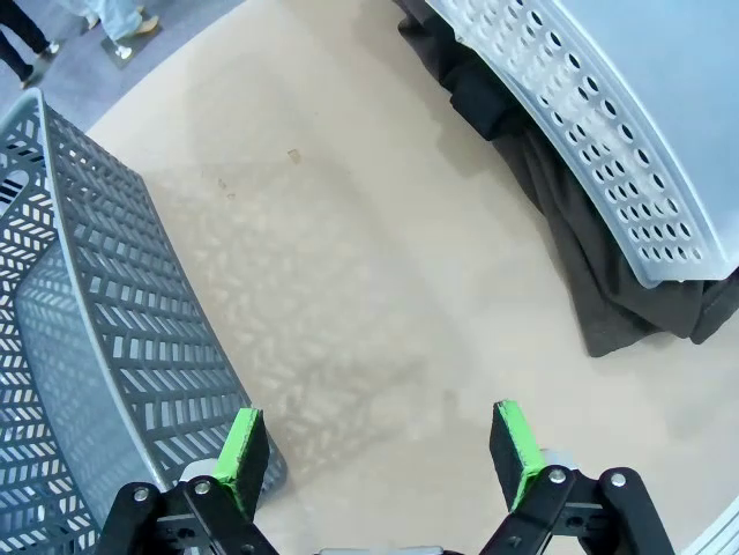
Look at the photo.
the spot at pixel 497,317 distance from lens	245mm.
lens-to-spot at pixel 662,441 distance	211mm.
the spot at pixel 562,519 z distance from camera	81mm.
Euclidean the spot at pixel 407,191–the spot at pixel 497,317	99mm.
